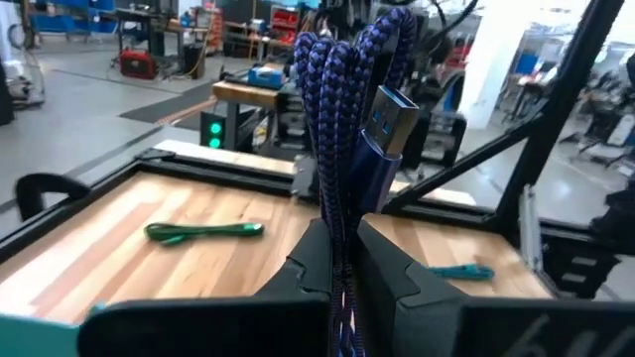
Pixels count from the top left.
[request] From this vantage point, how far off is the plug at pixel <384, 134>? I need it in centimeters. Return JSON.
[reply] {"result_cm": 8.7}
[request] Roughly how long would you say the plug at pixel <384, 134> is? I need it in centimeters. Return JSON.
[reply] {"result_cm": 3.4}
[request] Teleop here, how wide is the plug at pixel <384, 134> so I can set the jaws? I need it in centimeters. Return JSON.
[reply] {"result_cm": 1.3}
